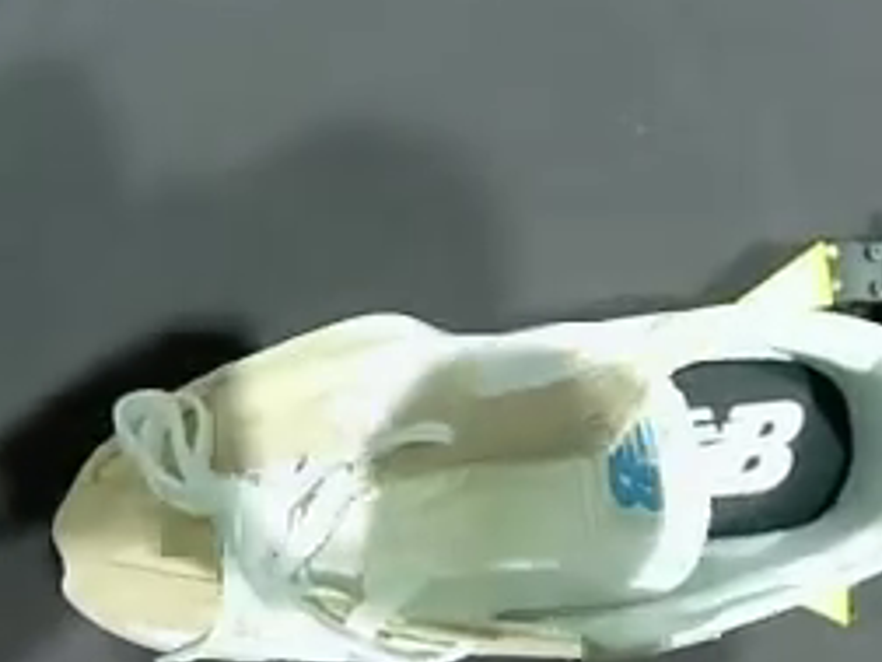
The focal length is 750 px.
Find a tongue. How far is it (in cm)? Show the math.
Location: (600, 523)
Edges: (324, 574), (700, 478)
Apparent size = sqrt((700 - 324)**2 + (574 - 478)**2) = 388 px
Actual size ~ 10.0 cm
Depth = focal length * actual size / apparent size = 750 * 10.0 / 388 = 19.3 cm
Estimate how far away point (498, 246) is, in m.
0.262
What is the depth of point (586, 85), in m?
0.256
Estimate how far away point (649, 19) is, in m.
0.252
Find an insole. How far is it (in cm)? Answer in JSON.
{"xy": [771, 418], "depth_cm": 21.9}
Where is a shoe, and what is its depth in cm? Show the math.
Location: (407, 495)
Edges: (525, 329), (535, 655)
Apparent size = sqrt((535 - 525)**2 + (655 - 329)**2) = 326 px
Actual size ~ 8.3 cm
Depth = focal length * actual size / apparent size = 750 * 8.3 / 326 = 19.1 cm
